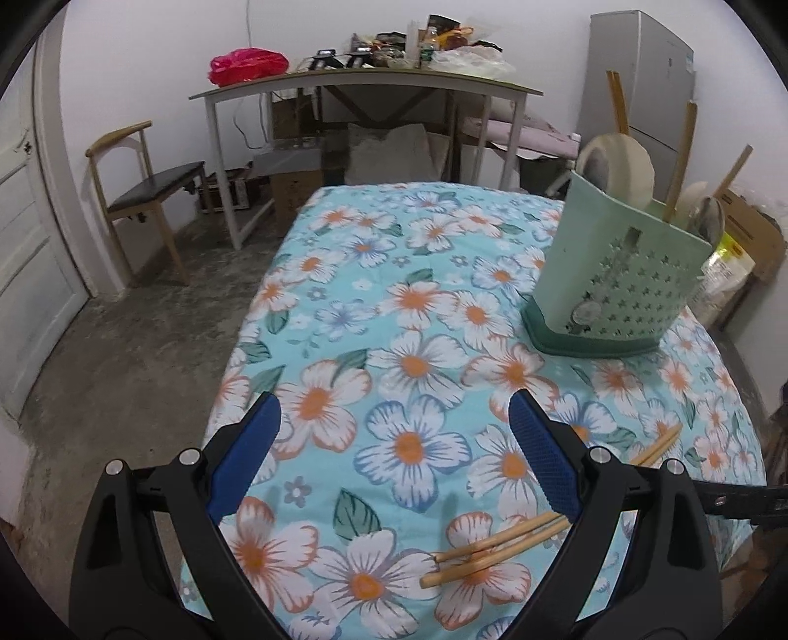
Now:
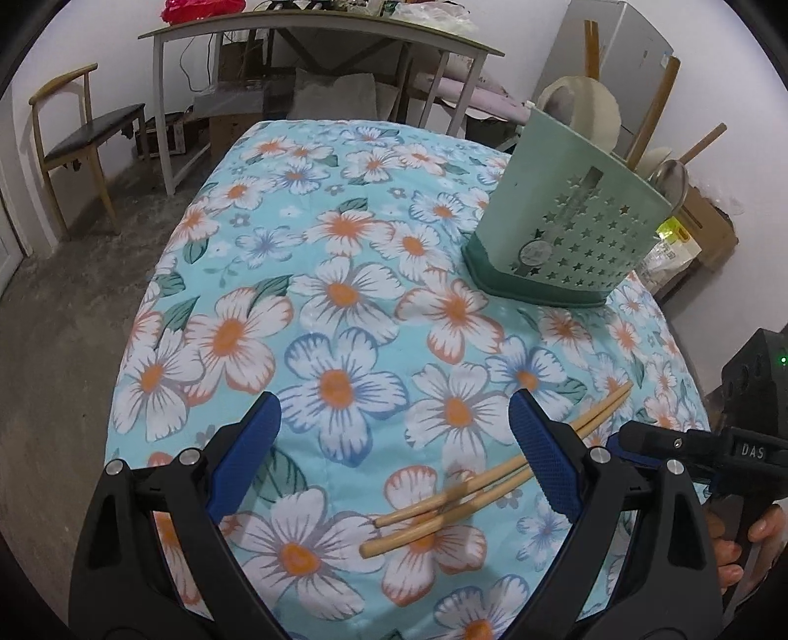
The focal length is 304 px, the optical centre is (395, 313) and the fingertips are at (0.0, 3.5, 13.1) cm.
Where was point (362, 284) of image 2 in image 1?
[431, 355]
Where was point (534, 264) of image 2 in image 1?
[586, 323]
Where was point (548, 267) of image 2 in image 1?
[599, 324]
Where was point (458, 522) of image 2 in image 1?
[507, 559]
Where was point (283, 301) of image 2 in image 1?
[362, 373]
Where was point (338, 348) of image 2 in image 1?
[411, 413]
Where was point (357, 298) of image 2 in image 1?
[427, 368]
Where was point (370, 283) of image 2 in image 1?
[438, 354]
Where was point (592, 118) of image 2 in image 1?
[627, 176]
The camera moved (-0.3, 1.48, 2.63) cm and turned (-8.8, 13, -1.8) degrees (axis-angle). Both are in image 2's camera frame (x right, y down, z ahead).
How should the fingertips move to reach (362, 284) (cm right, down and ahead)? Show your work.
Same point in image 1: (431, 355)
Lens distortion: small
Corrected for the turn = (431, 355) rotated by (8.8, -13, 1.8) degrees = (361, 308)
Parallax in y = 308 − 284 = 24 px
Pixels from centre = 308 − 313 = -5 px
Depth = (focal length × move down − pixels from centre × move ahead) ÷ parallax = (304 × 1.48 − (-5) × 2.63) ÷ 24 = (449.92 − (-13.15)) ÷ 24 = 463.07 ÷ 24 = 19.3 cm
Right of the camera = (x − centre x) × depth ÷ focal length = (362 − 395) × 19.3 ÷ 304 = -2.1 cm
Down from the camera = (y − centre y) × depth ÷ focal length = (284 − 313) × 19.3 ÷ 304 = -1.8 cm
From the fingertips = (right, down, depth) − fingertips = (-2.1, -1.8, 19.3) − (0.0, 3.5, 13.1) = (-2.1, -5.3, 6.2) cm
Would the fingertips close on that exact spot? no
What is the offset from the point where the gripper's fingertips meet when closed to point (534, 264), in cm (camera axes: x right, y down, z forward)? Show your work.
Same point in image 1: (586, 323)
Lens distortion: too large to triangulate
Estimated depth ≈ 21.4 cm
Right of the camera ≈ 10.6 cm
Down from the camera ≈ -3.8 cm
From the fingertips = (right, down, depth) − fingertips = (10.6, -3.8, 21.4) − (0.0, 3.5, 13.1) = (10.6, -7.3, 8.3) cm
Would the fingertips close on that exact spot? no
